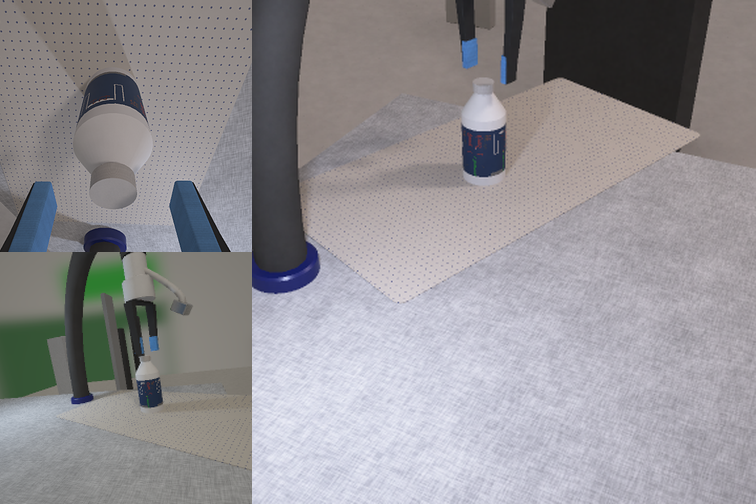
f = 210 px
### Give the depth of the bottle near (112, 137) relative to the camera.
Around 5.6 inches.

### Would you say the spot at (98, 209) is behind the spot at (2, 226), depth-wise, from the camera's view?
No.

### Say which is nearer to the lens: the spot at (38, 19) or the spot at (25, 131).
The spot at (38, 19).

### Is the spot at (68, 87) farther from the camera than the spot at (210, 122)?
No.

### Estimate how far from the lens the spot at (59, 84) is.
Around 9.6 inches.

